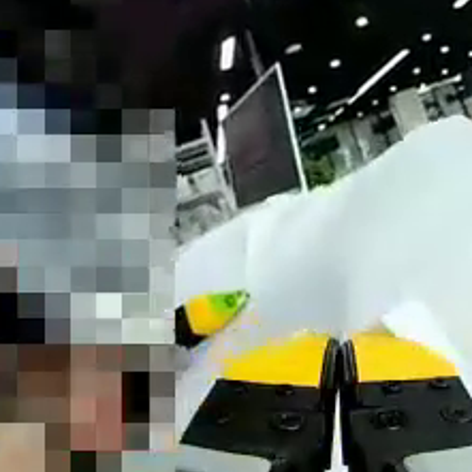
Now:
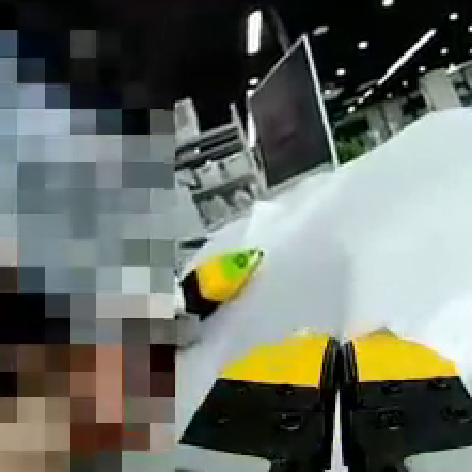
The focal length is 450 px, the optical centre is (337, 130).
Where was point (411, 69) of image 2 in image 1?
[382, 88]
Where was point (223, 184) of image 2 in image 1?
[192, 199]
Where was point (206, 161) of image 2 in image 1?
[179, 173]
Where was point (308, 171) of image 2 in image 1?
[277, 195]
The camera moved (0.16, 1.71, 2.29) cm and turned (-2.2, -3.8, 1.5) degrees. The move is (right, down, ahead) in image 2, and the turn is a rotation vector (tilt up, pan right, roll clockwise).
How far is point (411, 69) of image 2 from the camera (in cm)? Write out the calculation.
Same point in image 1: (382, 88)
Lens distortion: small
With the camera's turn undone = (382, 88) rotated by (2.2, 3.8, -1.5) degrees = (411, 68)
Shift in y = 68 - 69 = -1 px, too small to triangulate
Estimated depth: about 481.4 cm
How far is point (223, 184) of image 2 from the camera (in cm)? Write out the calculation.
Same point in image 1: (192, 199)
Lens distortion: too large to triangulate
Estimated depth: about 466.5 cm
